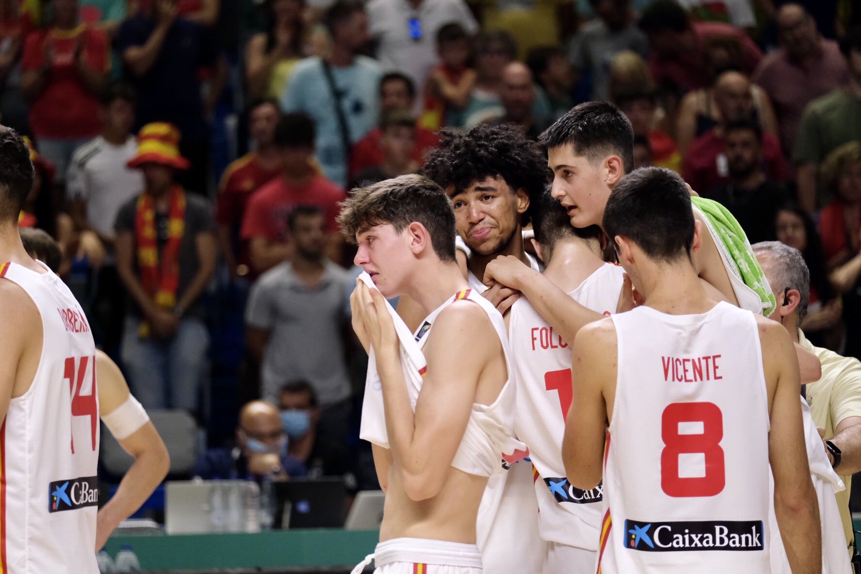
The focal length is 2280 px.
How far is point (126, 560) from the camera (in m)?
11.703
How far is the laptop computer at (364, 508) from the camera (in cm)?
1283.6
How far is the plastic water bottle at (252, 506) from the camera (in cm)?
1343.7
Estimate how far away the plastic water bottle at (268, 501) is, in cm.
1354.7
